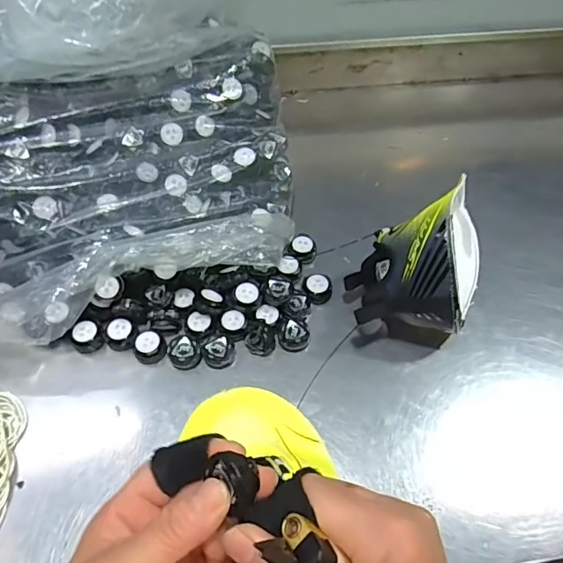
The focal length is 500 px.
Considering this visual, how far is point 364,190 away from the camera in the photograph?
1.782ft

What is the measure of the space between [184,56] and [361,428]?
1.213 feet

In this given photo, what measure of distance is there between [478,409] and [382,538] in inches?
9.63

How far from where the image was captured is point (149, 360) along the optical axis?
42.3 cm

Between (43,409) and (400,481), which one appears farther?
(43,409)

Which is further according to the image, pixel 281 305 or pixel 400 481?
pixel 281 305

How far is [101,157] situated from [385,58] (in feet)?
1.22

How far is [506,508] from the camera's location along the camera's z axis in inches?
14.79

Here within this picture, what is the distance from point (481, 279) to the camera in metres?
0.48

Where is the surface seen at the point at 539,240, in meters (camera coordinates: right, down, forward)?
(0.258, -0.041, 0.496)

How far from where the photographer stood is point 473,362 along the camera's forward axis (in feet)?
1.43

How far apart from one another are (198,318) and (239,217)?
0.10 metres

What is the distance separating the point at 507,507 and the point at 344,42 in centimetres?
51.2

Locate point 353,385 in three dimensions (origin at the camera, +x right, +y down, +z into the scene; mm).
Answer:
(61, 88, 423)

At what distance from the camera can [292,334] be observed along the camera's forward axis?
430 mm

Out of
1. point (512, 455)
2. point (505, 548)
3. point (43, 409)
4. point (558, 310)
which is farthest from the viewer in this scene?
point (43, 409)

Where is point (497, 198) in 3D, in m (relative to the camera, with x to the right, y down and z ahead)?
(0.232, -0.089, 0.535)

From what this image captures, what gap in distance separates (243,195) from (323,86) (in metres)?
0.25

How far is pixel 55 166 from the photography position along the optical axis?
1.394 feet

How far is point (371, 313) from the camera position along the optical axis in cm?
39.8

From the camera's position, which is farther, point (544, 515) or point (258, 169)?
point (258, 169)

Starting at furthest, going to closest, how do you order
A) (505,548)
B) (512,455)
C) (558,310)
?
(558,310) → (512,455) → (505,548)

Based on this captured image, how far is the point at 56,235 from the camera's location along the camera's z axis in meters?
0.42
